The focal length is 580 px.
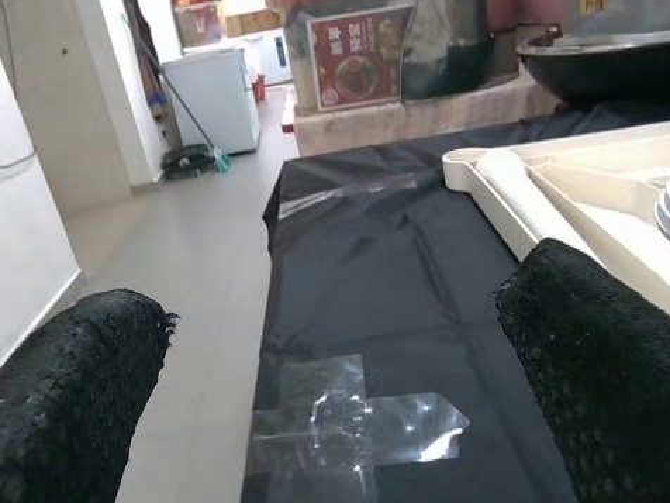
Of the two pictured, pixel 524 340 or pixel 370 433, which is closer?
pixel 524 340

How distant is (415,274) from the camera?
19.61 inches

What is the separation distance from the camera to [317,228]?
2.057ft

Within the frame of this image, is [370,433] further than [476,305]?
No

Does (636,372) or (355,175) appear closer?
(636,372)

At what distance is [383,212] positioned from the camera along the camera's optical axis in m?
0.642

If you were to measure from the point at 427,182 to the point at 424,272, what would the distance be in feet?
0.730

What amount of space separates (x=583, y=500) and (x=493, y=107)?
121.1 cm

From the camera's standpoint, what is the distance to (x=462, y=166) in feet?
2.114

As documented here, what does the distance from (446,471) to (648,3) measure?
2.655 ft

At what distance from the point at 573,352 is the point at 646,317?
1.1 cm

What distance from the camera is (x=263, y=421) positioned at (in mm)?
348

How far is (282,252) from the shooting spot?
0.588 meters

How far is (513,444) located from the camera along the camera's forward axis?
307mm

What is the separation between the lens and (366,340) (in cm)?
41.7

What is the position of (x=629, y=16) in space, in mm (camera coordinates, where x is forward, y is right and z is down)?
(881, 435, -347)

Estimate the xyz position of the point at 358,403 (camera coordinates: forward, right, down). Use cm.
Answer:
(35.2, 1.4, 9.3)
